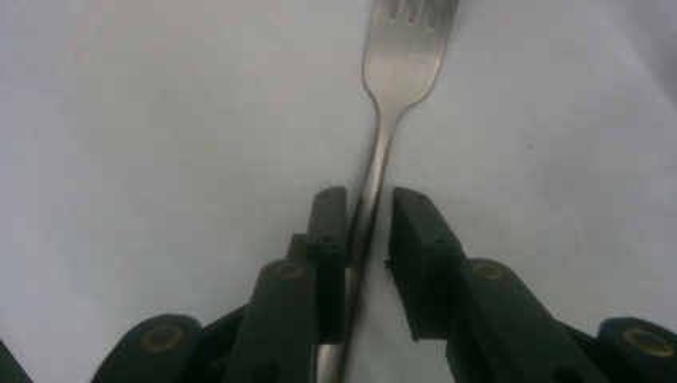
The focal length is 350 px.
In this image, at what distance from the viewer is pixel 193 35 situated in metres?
0.111

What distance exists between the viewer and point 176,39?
0.111m

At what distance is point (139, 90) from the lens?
0.112 m

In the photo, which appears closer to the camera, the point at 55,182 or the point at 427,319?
the point at 427,319

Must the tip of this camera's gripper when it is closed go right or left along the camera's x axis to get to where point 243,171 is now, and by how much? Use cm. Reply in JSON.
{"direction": "left", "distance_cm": 3.9}

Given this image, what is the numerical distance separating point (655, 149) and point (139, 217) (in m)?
0.166

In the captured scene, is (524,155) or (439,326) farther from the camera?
(524,155)

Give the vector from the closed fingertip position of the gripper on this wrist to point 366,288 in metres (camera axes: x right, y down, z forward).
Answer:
(0.000, 0.025, 0.001)

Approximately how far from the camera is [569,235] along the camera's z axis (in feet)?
0.358

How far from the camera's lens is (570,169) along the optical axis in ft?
0.355

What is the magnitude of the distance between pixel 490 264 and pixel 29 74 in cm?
14.9

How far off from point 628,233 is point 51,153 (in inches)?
7.42

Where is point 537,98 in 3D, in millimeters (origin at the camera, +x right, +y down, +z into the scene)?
(62, -29, 108)

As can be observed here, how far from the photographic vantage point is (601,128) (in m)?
0.107

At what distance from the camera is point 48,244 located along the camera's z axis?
11.6 centimetres

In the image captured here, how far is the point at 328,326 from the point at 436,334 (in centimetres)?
2.3

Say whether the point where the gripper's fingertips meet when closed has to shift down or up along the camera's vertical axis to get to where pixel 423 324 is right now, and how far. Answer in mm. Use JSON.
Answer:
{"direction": "down", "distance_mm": 22}

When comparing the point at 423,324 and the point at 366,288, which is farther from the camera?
the point at 366,288

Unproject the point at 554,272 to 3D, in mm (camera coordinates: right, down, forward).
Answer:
(69, 26, 110)

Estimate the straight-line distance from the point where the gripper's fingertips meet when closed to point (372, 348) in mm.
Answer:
45

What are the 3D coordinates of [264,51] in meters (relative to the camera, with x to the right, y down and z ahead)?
(-0.023, -0.045, 0.110)

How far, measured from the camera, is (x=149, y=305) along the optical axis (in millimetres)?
116

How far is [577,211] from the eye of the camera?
109 millimetres

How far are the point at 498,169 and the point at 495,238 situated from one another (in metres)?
0.022

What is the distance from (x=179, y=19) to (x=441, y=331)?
0.388ft
